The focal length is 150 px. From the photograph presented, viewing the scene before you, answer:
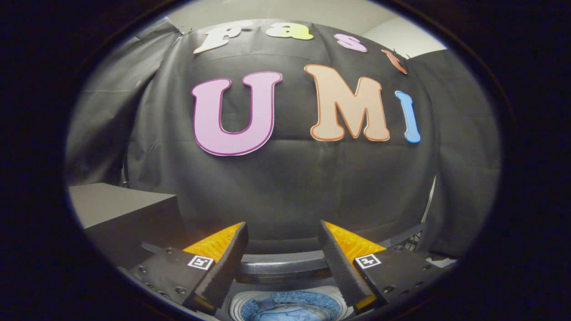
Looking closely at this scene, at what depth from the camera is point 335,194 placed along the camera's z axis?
440mm

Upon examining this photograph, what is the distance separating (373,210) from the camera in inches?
18.11

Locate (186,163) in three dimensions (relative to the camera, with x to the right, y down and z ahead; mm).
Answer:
(-297, 8, 379)

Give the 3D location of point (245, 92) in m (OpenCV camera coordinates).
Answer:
(-0.124, -0.240, 0.403)

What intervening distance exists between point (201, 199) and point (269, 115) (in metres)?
0.350

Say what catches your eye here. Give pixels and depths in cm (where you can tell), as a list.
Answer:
- washing machine (288,310)
- black cloth wall (288,187): 42.1 cm
- dark curved band (283,269)
- thin pale pole (429,201)

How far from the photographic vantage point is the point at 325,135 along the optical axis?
16.93 inches

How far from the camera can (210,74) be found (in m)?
0.388

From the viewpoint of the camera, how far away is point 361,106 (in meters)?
0.448

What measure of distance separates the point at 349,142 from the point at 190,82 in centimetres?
60.2

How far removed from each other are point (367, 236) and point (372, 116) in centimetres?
53.7

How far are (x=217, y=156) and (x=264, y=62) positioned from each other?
0.400m

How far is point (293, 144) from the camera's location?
419mm

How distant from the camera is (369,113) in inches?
17.83

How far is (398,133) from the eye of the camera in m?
0.480
